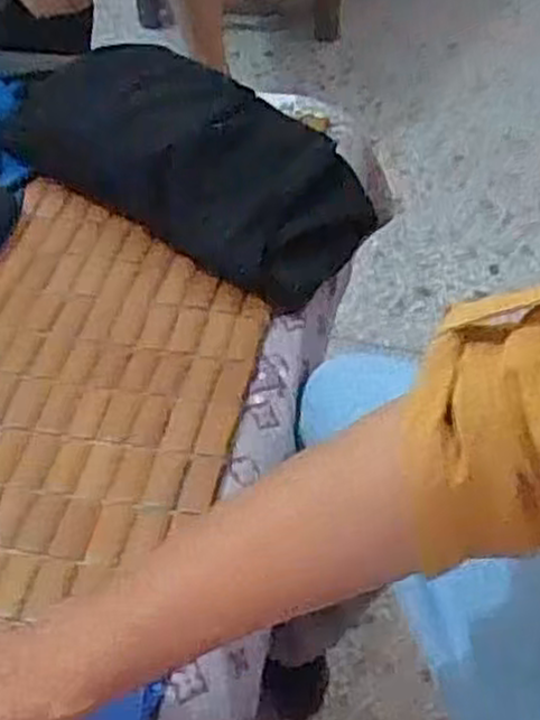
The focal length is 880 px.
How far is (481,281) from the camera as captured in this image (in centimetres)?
133.8

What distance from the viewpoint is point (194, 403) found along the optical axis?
0.582 metres

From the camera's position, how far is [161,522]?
1.732 ft

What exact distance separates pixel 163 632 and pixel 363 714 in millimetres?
601

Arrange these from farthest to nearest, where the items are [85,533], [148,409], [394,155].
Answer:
1. [394,155]
2. [148,409]
3. [85,533]

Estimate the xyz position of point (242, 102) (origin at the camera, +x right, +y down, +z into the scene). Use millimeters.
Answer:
(-23, -212, 716)

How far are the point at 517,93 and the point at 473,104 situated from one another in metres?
0.096

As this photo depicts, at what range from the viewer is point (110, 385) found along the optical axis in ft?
1.945

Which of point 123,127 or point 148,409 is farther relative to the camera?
point 123,127

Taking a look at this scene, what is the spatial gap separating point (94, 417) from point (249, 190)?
215 millimetres

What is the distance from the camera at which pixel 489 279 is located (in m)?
1.344

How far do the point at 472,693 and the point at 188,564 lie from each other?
19.8cm

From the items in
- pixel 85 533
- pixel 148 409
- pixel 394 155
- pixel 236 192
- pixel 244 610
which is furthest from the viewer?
pixel 394 155

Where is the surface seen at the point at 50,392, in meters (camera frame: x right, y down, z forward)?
(-0.146, 0.021, 0.588)

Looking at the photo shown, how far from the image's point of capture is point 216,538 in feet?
1.238

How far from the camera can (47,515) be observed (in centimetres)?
53.5

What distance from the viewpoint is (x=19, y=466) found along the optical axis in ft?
1.837

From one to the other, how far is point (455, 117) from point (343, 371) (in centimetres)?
111.5

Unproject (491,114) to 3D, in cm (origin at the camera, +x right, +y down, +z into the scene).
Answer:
(40.7, -45.1, 159.8)

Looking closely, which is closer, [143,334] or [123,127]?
[143,334]

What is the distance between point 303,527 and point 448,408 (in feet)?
0.261

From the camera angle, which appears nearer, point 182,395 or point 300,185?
point 182,395

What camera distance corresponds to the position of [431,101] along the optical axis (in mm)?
1586
